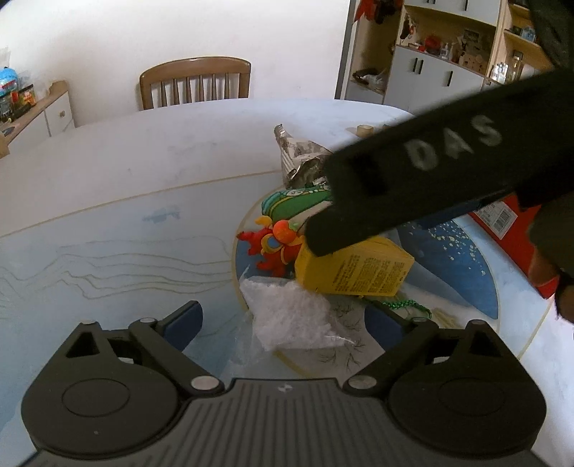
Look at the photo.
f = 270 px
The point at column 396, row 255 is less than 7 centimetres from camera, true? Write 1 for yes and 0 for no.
0
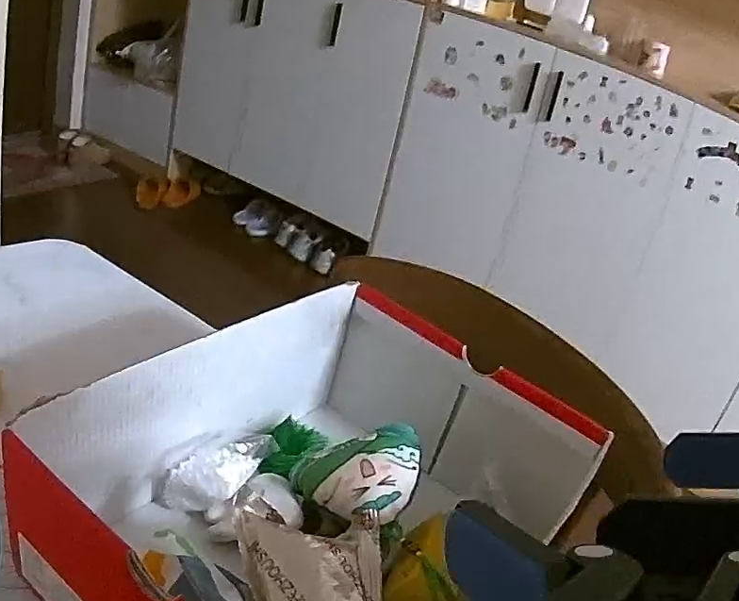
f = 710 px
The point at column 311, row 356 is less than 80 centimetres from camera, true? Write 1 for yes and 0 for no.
1
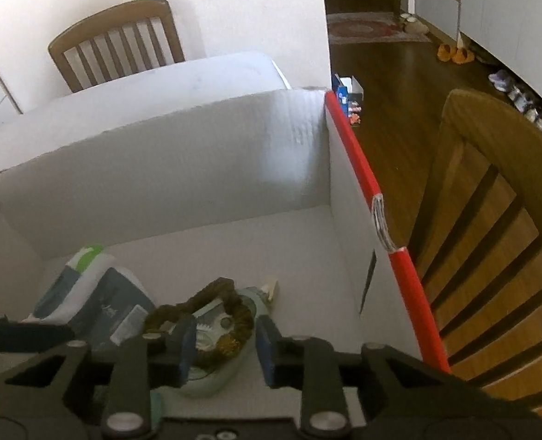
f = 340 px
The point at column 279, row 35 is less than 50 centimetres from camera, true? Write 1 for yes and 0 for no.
0
